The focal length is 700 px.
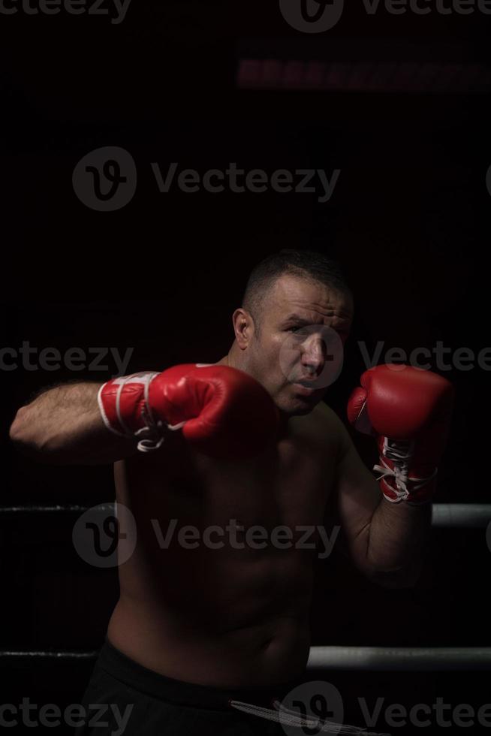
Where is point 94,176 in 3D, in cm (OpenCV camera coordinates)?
(-42, -53, 195)

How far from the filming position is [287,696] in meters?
1.40

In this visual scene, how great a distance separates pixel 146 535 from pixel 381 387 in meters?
0.54

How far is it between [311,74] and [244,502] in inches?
48.8

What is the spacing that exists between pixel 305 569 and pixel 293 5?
4.64ft

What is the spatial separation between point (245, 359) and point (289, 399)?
0.13 metres

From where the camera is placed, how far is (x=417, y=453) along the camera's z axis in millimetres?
1354

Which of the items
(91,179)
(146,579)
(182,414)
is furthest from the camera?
(91,179)

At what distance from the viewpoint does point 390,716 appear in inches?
83.0

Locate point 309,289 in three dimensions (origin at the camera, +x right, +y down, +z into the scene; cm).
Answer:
(13, -16, 140)

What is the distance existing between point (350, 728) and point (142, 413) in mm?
852

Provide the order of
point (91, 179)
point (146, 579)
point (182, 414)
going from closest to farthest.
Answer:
1. point (182, 414)
2. point (146, 579)
3. point (91, 179)

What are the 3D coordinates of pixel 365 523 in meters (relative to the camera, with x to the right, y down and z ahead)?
(0.26, 0.34, 1.54)

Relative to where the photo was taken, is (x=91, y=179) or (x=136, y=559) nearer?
(x=136, y=559)

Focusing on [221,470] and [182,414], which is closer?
[182,414]

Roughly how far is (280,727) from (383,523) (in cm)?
46

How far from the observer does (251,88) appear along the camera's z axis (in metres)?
1.96

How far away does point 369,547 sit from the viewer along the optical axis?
1.52 m

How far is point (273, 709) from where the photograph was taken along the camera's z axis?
4.49 feet

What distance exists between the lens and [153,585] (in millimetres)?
1343

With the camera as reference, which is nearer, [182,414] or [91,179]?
[182,414]

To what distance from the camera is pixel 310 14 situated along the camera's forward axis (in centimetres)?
182

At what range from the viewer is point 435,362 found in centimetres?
206
